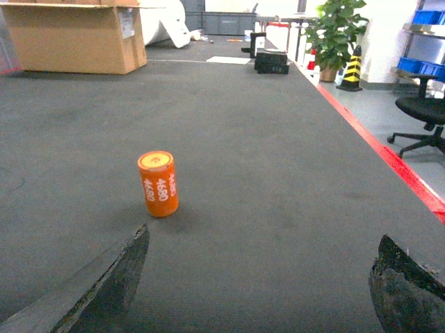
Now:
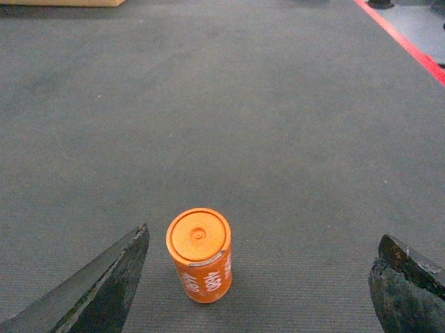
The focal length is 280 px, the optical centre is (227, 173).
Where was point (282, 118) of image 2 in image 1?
[231, 137]
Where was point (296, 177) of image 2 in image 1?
[232, 164]
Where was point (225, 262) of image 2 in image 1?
[169, 177]
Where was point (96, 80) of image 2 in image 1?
[104, 114]
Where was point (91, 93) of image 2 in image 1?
[99, 121]
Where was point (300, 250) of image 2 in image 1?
[224, 195]
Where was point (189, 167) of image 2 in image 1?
hidden
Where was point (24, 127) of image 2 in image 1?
[51, 137]
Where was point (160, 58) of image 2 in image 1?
[152, 104]
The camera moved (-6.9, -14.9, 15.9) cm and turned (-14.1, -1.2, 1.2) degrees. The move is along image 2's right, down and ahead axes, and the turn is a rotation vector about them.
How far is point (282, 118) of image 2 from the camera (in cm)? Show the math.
In image 1: (231, 137)
Lens distortion: small
With the camera's turn undone = (231, 137) rotated by (14.1, 1.2, -1.2) degrees = (236, 63)
Parallax in y = 63 − 118 = -55 px
Pixels from centre = 63 − 173 = -110 px
Depth = (focal length × move down − pixels from centre × move ahead) ÷ parallax = (280 × (-14.9) − (-110) × 15.9) ÷ (-55) = (-4172 − (-1749)) ÷ (-55) = -2423 ÷ (-55) = 44.1 cm
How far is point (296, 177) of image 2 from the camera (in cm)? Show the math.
In image 1: (232, 164)
Lens distortion: small
With the camera's turn undone = (232, 164) rotated by (14.1, 1.2, -1.2) degrees = (237, 93)
Parallax in y = 93 − 177 = -84 px
Pixels from centre = 93 − 173 = -80 px
Depth = (focal length × move down − pixels from centre × move ahead) ÷ parallax = (280 × (-14.9) − (-80) × 15.9) ÷ (-84) = (-4172 − (-1272)) ÷ (-84) = -2900 ÷ (-84) = 34.5 cm
